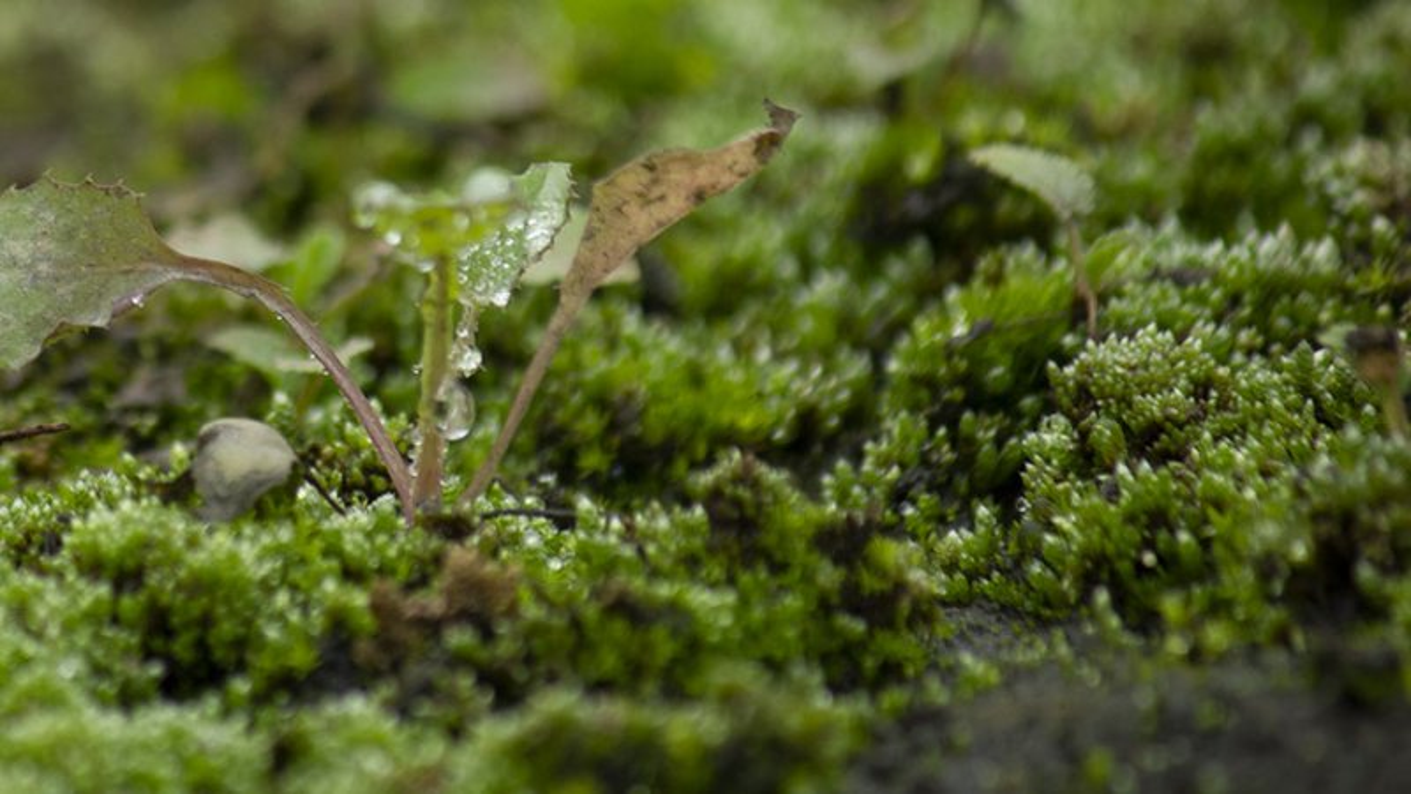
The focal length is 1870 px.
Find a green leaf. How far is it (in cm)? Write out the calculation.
Position in the image: (508, 249)
Edge pixels: (452, 362), (554, 163)
Apparent span = √((554 − 452)² + (362 − 163)²) = 224 px
Real span ≈ 1.2 cm
Depth = focal length × real span ÷ apparent span = 1870 × 1.2 ÷ 224 = 10.0 cm
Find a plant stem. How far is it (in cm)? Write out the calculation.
Position in the image: (321, 355)
Edge pixels: (173, 253), (413, 517)
Apparent span = √((413 − 173)² + (517 − 253)²) = 357 px
Real span ≈ 2.0 cm
Depth = focal length × real span ÷ apparent span = 1870 × 2.0 ÷ 357 = 10.5 cm
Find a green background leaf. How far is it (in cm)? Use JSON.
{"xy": [1041, 177], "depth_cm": 11.8}
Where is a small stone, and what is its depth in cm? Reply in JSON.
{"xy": [238, 466], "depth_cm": 10.3}
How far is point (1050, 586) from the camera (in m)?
0.099
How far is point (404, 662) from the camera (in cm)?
9.1
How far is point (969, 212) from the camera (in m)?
0.134
